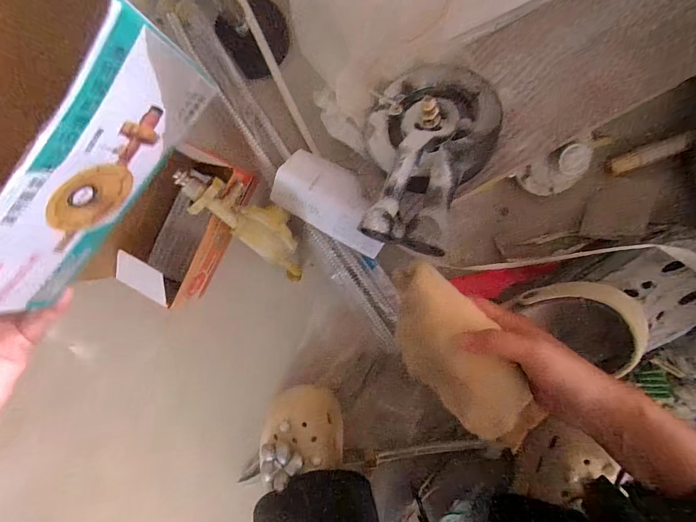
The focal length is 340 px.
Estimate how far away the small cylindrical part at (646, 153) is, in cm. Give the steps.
Endpoints: (607, 169), (695, 137)
Real size ≈ 10.2 cm
Apparent size = sqrt((695 - 607)^2 + (169 - 137)^2) = 94 px
Depth = focal length * real size / apparent size = 340 * 10.2 / 94 = 36.9 cm
